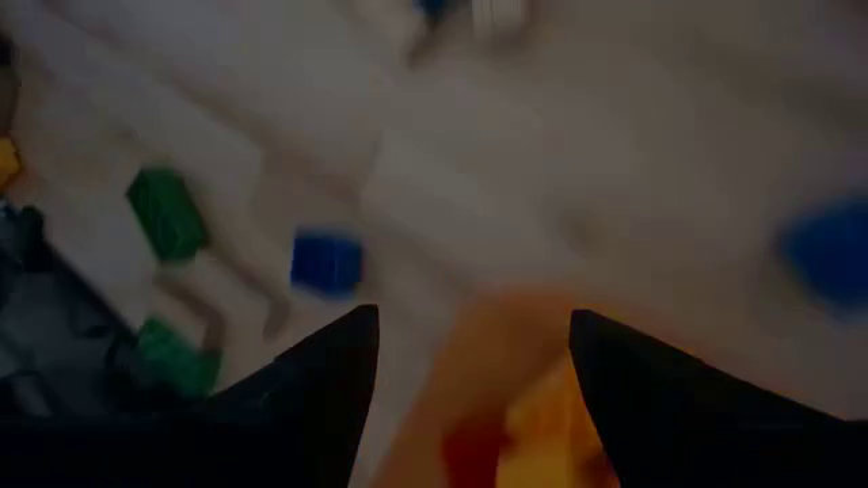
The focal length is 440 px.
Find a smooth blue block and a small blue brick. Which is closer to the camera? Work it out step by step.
Smooth blue block: pixel (823, 243), depth ≈ 15.1 cm
Small blue brick: pixel (327, 252), depth ≈ 23.9 cm
Depths: 15.1 < 23.9
Closer: smooth blue block
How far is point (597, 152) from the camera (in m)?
0.195
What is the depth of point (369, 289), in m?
0.255
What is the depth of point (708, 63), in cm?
17.4
